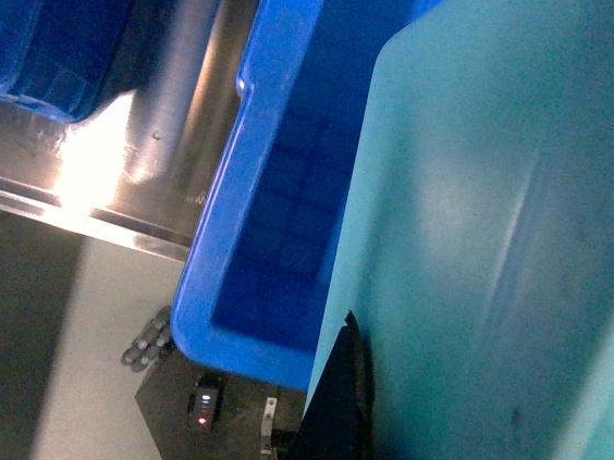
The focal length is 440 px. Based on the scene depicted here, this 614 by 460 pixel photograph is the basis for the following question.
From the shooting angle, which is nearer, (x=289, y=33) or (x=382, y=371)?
(x=382, y=371)

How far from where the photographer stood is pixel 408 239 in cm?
8.5

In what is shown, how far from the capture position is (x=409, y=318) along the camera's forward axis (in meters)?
0.078

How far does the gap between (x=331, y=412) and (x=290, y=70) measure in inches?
5.49

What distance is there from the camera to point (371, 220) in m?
0.110

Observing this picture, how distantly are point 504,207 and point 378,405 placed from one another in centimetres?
3.8

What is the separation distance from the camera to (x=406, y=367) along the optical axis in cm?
7.4

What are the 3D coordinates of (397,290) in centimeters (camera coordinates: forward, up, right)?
(8.5, -1.2, 1.8)

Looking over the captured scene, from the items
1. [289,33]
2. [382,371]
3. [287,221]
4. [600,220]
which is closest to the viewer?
[600,220]

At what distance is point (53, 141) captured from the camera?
513 mm

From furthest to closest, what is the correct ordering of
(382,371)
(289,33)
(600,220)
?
(289,33) > (382,371) > (600,220)

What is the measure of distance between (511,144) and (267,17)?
0.445 ft

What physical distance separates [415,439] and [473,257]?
30 mm

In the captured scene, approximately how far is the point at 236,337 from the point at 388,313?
0.113 meters

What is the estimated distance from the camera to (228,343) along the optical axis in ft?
0.598

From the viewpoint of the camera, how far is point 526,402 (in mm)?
53

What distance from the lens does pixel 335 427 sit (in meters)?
0.069

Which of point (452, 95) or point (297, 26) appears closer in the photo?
point (452, 95)

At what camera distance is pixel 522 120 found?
2.51 inches

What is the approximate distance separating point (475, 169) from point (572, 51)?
20 mm

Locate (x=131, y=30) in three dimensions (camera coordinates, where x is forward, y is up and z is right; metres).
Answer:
(0.519, 0.227, -0.199)

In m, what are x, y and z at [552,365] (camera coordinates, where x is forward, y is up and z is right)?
(0.050, -0.016, 0.029)

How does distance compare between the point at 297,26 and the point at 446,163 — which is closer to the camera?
the point at 446,163
